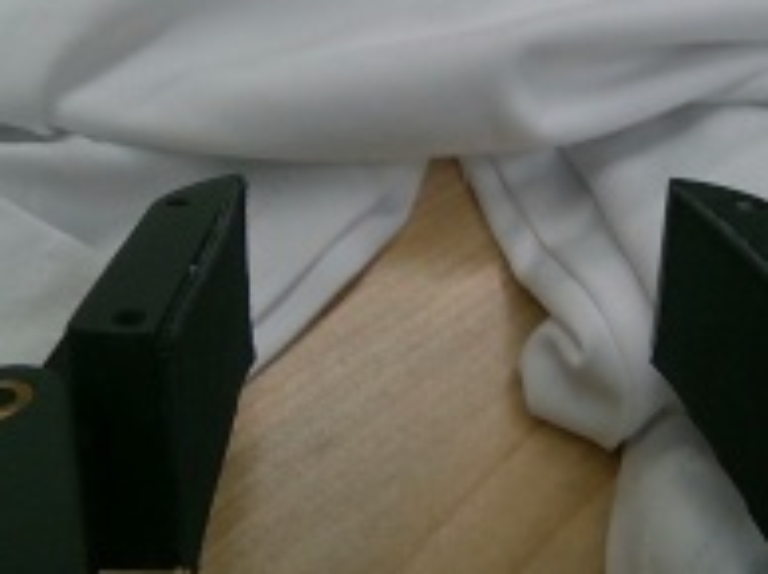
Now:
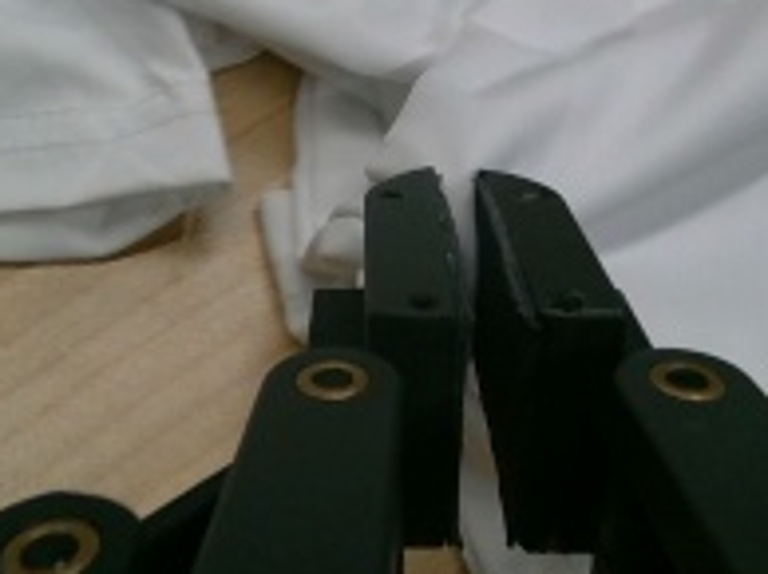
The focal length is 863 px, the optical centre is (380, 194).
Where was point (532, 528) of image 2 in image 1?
on the gripper
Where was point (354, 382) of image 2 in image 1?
on the gripper
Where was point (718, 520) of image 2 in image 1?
on the gripper
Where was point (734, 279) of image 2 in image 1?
out of view
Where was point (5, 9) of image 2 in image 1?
hidden
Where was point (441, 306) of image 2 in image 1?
on the gripper
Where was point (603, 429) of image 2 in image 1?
on the gripper
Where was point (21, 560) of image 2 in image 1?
on the gripper
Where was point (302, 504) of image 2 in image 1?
on the gripper
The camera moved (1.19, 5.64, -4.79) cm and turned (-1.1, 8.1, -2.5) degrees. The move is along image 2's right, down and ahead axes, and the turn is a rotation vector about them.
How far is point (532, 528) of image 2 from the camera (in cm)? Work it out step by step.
In image 1: it moves with the camera, so can't triangulate
Depth ≈ 7.8 cm
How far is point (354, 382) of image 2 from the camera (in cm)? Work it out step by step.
In image 1: it moves with the camera, so can't triangulate
Depth ≈ 7.0 cm
